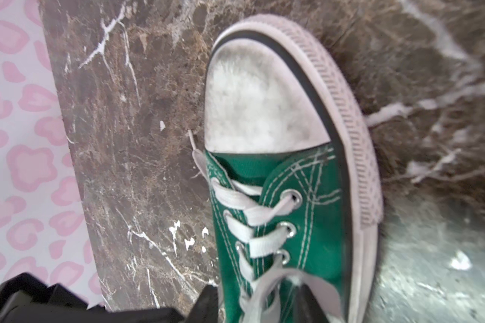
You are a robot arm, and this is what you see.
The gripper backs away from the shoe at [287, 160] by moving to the left.
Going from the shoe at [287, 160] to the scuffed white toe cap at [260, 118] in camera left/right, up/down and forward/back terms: 1.1cm left, 1.7cm up and 0.3cm forward.
